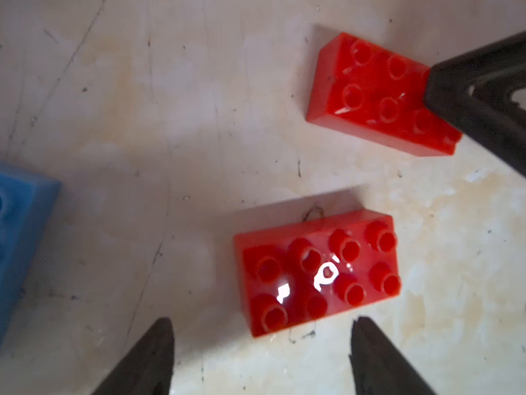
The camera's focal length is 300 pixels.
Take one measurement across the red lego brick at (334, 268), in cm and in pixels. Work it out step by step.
Real size ≈ 6.4 cm
Endpoints: (240, 287), (396, 256)
Size in the image = sqrt((396 - 240)^2 + (287 - 256)^2) = 159 px
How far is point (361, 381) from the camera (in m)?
0.086
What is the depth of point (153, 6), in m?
0.111
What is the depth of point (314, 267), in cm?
10.8
